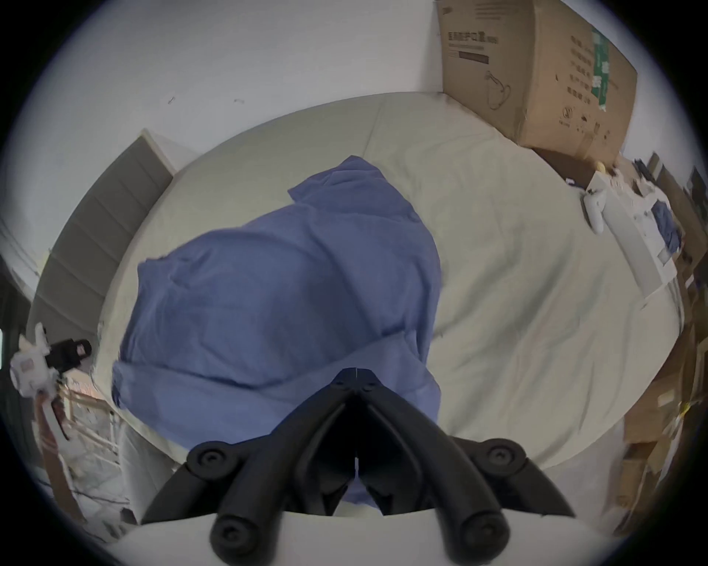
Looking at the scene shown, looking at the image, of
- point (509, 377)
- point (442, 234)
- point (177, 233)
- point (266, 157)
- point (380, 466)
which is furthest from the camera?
point (266, 157)

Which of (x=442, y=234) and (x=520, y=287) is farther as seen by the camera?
(x=442, y=234)

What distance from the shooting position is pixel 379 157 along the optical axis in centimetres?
35.8

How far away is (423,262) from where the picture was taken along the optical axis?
22.0cm

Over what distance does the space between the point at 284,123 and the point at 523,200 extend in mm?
827

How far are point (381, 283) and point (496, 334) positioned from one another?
5.33 inches

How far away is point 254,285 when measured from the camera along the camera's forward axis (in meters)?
0.25

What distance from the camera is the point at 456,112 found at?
18.26 inches

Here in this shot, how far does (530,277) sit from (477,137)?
38.8 cm

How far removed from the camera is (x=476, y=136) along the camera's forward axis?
37.0cm

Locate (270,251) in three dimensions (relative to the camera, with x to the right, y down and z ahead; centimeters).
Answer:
(-11.0, -4.2, 26.1)

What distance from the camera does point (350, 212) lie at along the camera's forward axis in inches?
10.49

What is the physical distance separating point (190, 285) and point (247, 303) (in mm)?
127

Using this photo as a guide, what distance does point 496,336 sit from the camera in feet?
0.59

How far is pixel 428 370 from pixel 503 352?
8.2 cm

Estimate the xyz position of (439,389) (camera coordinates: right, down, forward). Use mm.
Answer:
(80, 98, 168)

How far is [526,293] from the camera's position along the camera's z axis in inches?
7.53

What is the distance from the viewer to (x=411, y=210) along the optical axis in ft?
0.89

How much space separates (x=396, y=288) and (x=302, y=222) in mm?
152

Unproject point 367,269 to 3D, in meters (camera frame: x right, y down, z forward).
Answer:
(0.015, -0.015, 0.228)

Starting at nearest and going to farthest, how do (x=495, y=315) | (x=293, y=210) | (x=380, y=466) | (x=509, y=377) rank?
(x=380, y=466), (x=509, y=377), (x=495, y=315), (x=293, y=210)

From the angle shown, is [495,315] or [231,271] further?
[231,271]

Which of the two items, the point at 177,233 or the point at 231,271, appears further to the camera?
the point at 177,233
